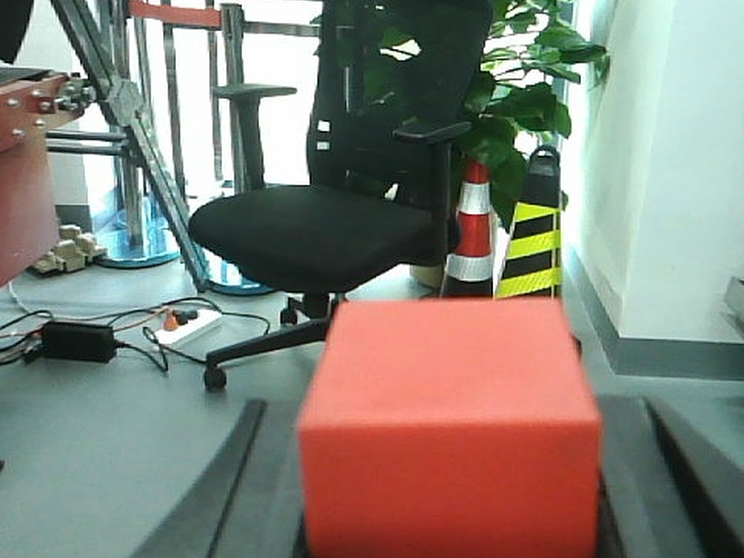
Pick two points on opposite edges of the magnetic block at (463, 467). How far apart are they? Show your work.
Actual size ≈ 3.1 cm
Opposite edges: (302, 467), (598, 467)
Size in pixels = 598 - 302 = 296 px
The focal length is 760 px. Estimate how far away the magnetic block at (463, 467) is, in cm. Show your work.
Distance = focal length × actual size / size in pixels = 760 × 3.1 / 296 = 8.0 cm
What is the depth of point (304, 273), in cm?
153.2
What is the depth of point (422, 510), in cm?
8.0
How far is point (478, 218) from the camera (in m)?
2.127
